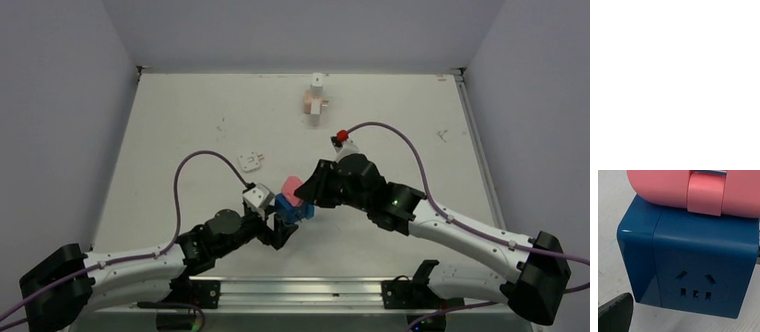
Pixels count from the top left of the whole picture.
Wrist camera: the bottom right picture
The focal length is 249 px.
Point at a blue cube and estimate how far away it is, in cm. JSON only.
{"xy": [697, 263], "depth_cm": 10.2}
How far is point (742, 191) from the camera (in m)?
0.093
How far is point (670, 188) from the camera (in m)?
0.095
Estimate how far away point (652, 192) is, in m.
0.097
